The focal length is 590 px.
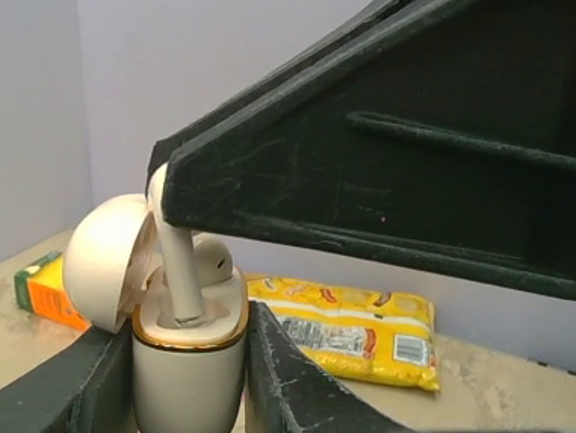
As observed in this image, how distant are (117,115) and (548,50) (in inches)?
31.25

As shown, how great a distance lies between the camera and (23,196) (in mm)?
783

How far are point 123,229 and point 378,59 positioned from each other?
0.182 ft

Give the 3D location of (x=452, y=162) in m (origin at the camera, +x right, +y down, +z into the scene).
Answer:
(0.030, -0.010, 0.113)

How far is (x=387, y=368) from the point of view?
58.8cm

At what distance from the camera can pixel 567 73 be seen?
116 millimetres

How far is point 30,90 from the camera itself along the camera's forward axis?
75.7 centimetres

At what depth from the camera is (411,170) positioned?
0.111m

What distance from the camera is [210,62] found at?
744mm

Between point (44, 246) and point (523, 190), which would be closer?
point (523, 190)

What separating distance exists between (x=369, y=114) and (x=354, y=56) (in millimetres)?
10

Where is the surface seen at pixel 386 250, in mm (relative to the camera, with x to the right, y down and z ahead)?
(18, 6, 110)

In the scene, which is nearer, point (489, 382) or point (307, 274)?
point (489, 382)

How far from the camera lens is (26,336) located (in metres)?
0.619

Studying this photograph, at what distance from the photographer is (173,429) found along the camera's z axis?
111mm

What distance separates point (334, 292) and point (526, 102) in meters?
0.602

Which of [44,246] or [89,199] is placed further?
[89,199]

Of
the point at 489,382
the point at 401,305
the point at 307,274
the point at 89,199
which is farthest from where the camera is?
the point at 89,199

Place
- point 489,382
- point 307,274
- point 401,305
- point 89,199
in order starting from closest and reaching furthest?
point 489,382 → point 401,305 → point 307,274 → point 89,199

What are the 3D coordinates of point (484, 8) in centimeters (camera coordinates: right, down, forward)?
(3.5, -3.7, 11.0)

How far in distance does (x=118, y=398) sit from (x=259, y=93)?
0.061 meters

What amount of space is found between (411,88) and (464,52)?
0.012 metres

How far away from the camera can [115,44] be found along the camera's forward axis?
2.611 ft
